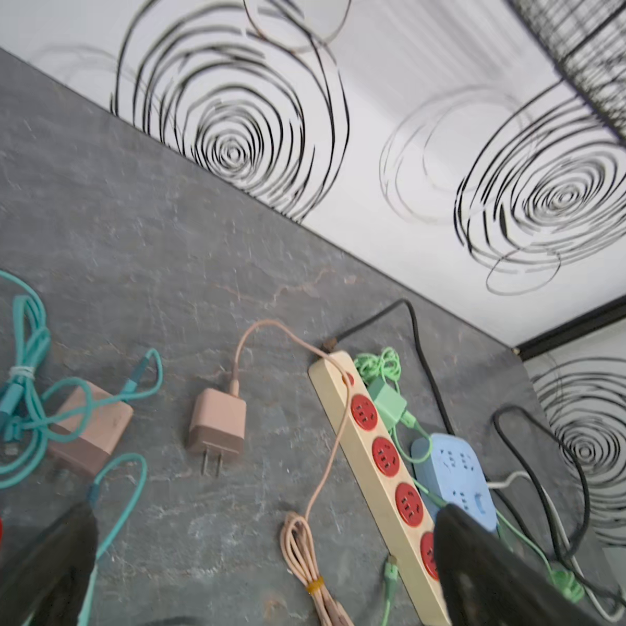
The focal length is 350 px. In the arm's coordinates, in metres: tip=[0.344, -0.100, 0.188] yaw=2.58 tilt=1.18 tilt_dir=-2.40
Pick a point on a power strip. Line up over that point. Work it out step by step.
Power strip: pixel (404, 520)
Where the gripper would land: (109, 559)
Gap right in the image ≈ 0.252 m
Gap up in the image ≈ 0.033 m
Image right, in the arm's axes = (cos(yaw), sin(yaw)) = (cos(2.58), sin(2.58)) = (-0.846, 0.533)
Image up, in the arm's axes = (-sin(yaw), cos(yaw)) = (-0.533, -0.846)
Move = gap right * image right + gap up * image up = 0.252 * (-0.846, 0.533) + 0.033 * (-0.533, -0.846) = (-0.231, 0.106) m
New position = tip + move = (0.344, -0.100) + (-0.231, 0.106) = (0.113, 0.006) m
Length of the move = sqrt((-0.231)^2 + 0.106^2) = 0.254 m
Lined up before moving (within 0.02 m)? 0.254 >= 0.02, so no
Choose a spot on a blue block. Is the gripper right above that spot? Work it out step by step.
Blue block: pixel (449, 472)
Where the gripper would land: (109, 559)
Gap right in the image ≈ 0.344 m
Gap up in the image ≈ 0.084 m
Image right, in the arm's axes = (cos(yaw), sin(yaw)) = (cos(2.58), sin(2.58)) = (-0.846, 0.533)
Image up, in the arm's axes = (-sin(yaw), cos(yaw)) = (-0.533, -0.846)
Move = gap right * image right + gap up * image up = 0.344 * (-0.846, 0.533) + 0.084 * (-0.533, -0.846) = (-0.336, 0.112) m
New position = tip + move = (0.344, -0.100) + (-0.336, 0.112) = (0.008, 0.012) m
Length of the move = sqrt((-0.336)^2 + 0.112^2) = 0.354 m
Lined up (within 0.02 m)? 0.354 >= 0.02, so no
